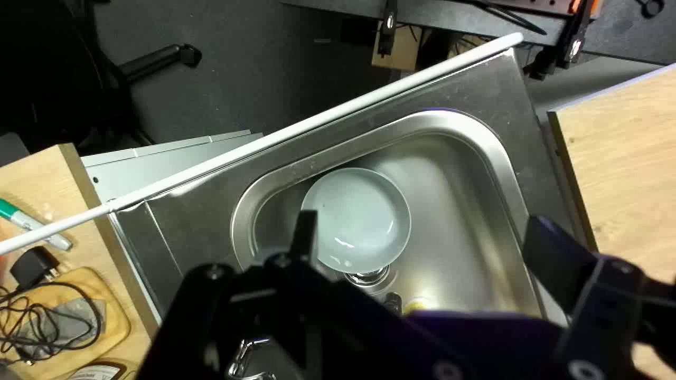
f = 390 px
From the viewpoint of this photo, the pale bowl seen at column 358, row 218 is 26.7 inches away.
From the viewpoint of this photo, the sink seen at column 454, row 217 is 26.2 inches away.
From the viewpoint of this photo, the point at column 646, row 183 is 18.7 inches away.
From the viewpoint of this photo, the point at column 477, row 221 is 25.4 inches away.
